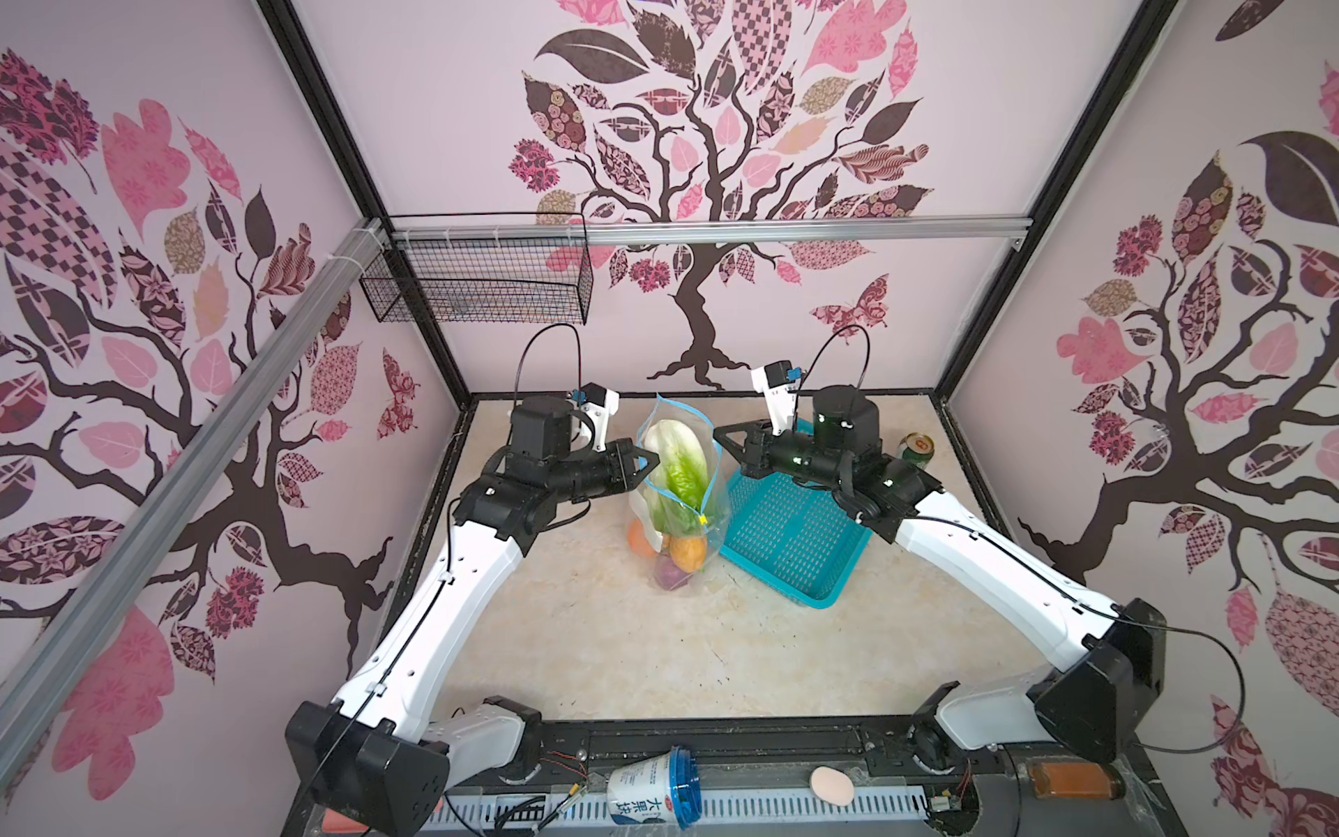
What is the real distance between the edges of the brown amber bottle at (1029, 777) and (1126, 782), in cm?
11.8
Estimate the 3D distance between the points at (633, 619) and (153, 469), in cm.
66.0
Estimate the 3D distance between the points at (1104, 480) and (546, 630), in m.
0.959
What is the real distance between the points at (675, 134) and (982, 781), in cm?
109.6
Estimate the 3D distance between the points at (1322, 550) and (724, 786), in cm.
75.9
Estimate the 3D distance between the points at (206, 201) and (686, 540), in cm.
76.4
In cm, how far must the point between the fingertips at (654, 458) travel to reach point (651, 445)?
4.6
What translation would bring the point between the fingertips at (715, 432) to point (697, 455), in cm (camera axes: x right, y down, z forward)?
-2.6, 3.3, 4.5
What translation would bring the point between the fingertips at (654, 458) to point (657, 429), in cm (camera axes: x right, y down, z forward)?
0.2, -4.3, 5.2
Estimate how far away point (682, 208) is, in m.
0.928
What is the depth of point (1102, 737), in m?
0.420
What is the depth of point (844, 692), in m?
0.818
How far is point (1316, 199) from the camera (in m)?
0.539
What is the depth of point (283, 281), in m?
0.717
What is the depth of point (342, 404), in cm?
84.6
